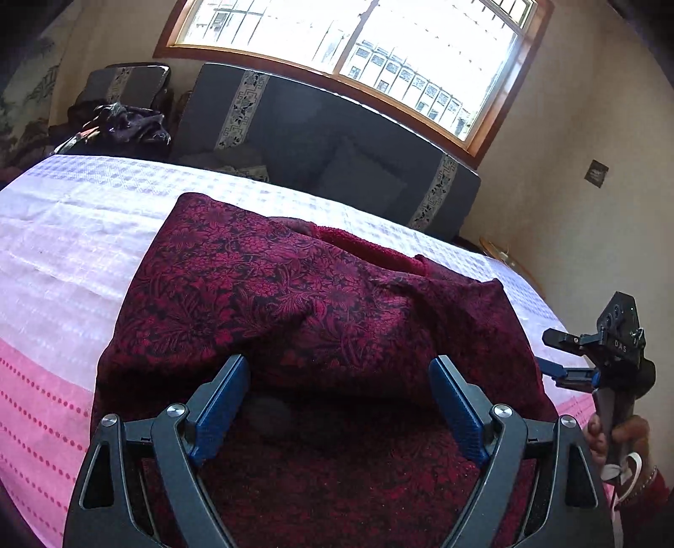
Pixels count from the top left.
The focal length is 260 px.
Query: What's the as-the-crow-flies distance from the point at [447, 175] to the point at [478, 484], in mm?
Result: 1396 mm
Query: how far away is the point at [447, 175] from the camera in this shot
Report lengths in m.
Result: 1.177 m
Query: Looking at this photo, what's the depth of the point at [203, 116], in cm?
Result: 83.6 cm
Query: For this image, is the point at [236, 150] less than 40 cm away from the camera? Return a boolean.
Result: false
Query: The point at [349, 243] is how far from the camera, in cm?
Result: 28.2 cm
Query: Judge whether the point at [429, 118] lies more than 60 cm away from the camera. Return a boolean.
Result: true
